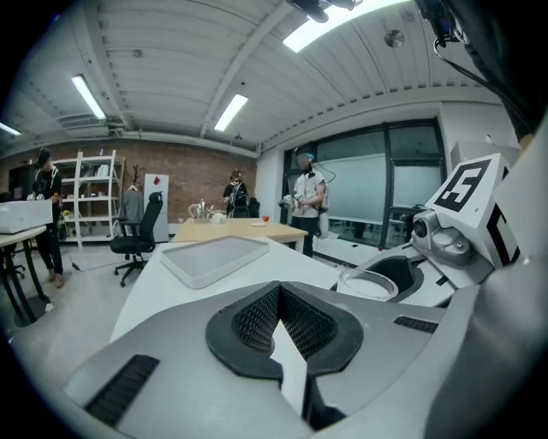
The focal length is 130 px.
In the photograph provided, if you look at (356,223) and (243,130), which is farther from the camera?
(243,130)

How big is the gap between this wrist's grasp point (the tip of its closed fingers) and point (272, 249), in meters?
0.51

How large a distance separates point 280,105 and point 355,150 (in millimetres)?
1715

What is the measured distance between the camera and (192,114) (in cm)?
206.9

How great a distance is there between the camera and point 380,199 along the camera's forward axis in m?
1.92

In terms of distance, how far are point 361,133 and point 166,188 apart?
421.2cm

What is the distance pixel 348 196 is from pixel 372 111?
5.294 ft

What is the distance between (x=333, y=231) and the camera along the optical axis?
8.759ft

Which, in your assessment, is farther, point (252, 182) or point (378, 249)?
point (252, 182)

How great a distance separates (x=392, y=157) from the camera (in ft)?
5.21

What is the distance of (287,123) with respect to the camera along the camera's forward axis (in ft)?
8.60

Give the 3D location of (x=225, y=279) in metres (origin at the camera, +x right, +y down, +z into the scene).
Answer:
(-0.148, 0.173, 0.331)

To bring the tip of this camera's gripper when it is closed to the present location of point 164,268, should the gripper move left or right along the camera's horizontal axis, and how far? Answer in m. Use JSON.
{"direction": "left", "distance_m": 0.360}

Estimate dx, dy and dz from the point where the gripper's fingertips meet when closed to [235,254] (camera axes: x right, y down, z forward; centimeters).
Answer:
(-17.7, 8.8, 37.1)

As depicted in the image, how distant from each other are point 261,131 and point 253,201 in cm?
209.9

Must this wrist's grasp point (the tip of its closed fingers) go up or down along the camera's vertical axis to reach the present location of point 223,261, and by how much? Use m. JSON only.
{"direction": "down", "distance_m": 0.095}

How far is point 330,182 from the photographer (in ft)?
8.67

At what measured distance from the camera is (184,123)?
2.36m

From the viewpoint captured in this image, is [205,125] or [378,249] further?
[205,125]

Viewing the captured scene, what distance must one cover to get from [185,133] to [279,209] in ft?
11.51

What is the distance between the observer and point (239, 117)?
242.6 cm

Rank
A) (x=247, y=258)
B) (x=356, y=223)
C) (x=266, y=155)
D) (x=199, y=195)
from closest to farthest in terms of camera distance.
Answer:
(x=247, y=258), (x=356, y=223), (x=199, y=195), (x=266, y=155)

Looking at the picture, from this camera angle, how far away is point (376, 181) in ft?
6.38

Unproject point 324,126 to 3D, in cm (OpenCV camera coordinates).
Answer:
(93.5, -183.7, 220.9)

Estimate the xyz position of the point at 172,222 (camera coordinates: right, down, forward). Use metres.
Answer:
(-2.824, 0.124, 2.904)

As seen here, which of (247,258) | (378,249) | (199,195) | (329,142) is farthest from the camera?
(199,195)

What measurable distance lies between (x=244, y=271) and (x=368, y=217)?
246.7cm
